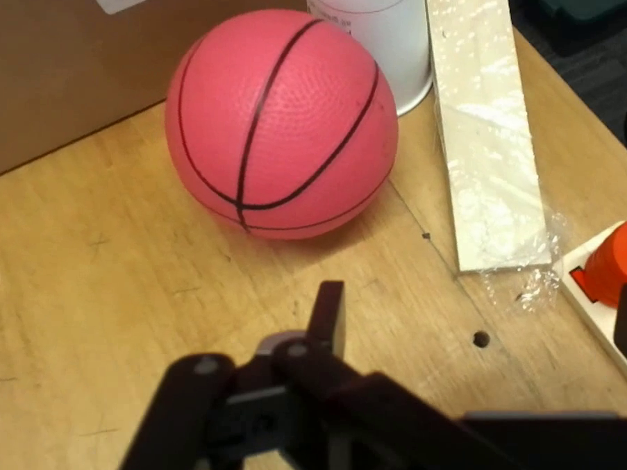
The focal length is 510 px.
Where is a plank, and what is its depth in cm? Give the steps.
Position in the image: (485, 137)
Edges: (442, 127), (527, 115)
Size in pixels = √((527 − 442)² + (127 − 115)²) = 86 px
Real size ≈ 5.3 cm
Depth = focal length × real size / size in pixels = 510 × 5.3 / 86 = 31.4 cm
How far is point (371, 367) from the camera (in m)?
0.29
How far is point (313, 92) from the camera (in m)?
0.22
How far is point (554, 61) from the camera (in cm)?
142.4
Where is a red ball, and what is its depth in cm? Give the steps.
Position in the image: (280, 126)
Edges: (181, 60), (381, 185)
Size in pixels = √((381 − 181)² + (185 − 60)²) = 236 px
Real size ≈ 11.1 cm
Depth = focal length × real size / size in pixels = 510 × 11.1 / 236 = 24.0 cm
